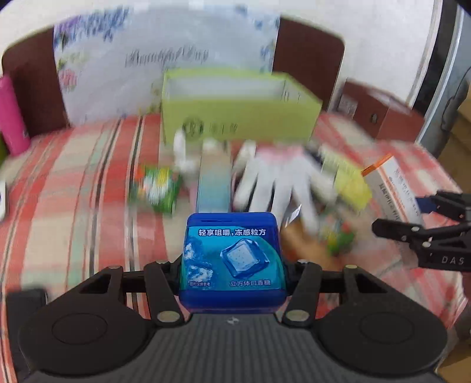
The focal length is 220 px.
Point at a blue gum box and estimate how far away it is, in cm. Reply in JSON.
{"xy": [232, 270], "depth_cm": 10.3}
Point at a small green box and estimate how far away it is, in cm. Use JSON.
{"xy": [220, 104], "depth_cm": 31.4}
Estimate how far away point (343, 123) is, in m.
0.516
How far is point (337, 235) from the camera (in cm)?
24.8
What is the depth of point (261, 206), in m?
0.234
